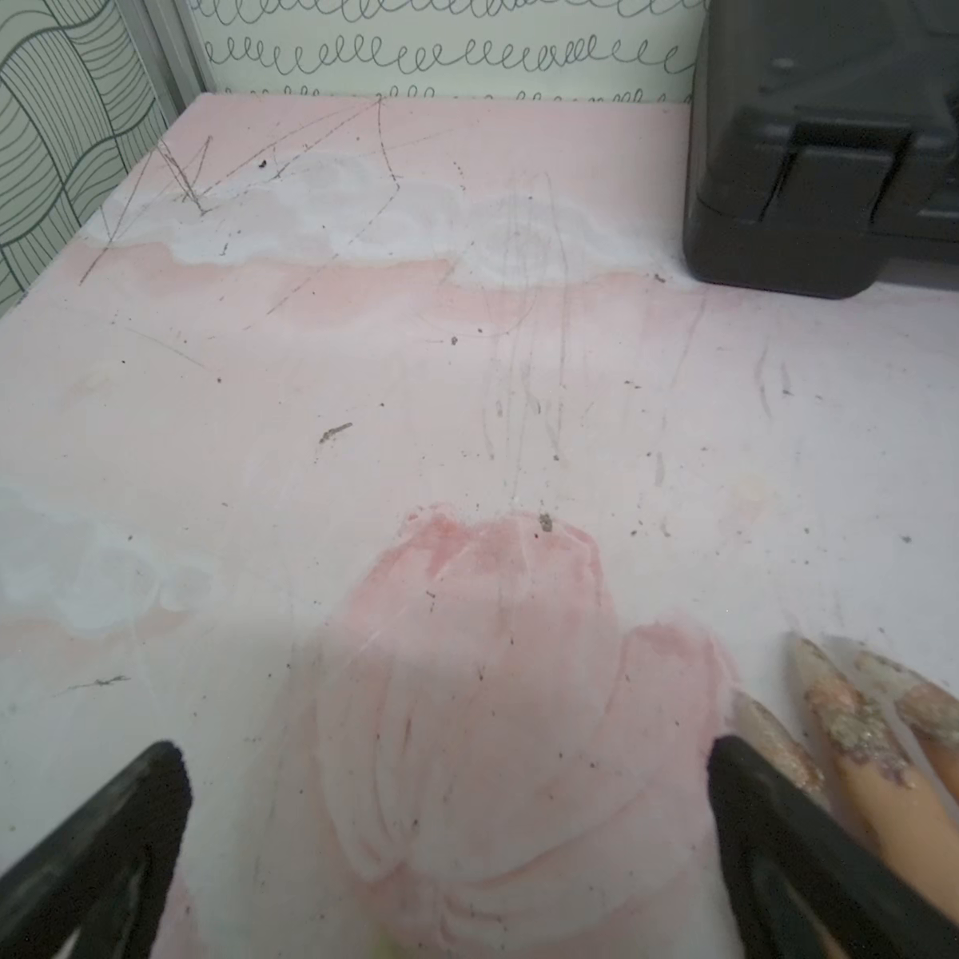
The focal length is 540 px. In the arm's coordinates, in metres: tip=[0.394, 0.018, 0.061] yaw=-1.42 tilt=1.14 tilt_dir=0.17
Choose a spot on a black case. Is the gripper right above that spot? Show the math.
Black case: pixel (955, 131)
Going straight down, the gripper lands at: (459, 815)
Gap right in the image: about 0.166 m
Gap up in the image: about 0.165 m
Image right, in the arm's axes = (cos(yaw), sin(yaw)) = (cos(-1.42), sin(-1.42)) = (0.150, -0.989)
Image up, in the arm's axes = (-sin(yaw), cos(yaw)) = (0.989, 0.150)
Move = gap right * image right + gap up * image up = 0.166 * (0.150, -0.989) + 0.165 * (0.989, 0.150) = (0.188, -0.139) m
New position = tip + move = (0.394, 0.018) + (0.188, -0.139) = (0.582, -0.121) m
Length of the move = sqrt(0.188^2 + (-0.139)^2) = 0.234 m
Lined up (within 0.02 m)? 0.234 >= 0.02, so no
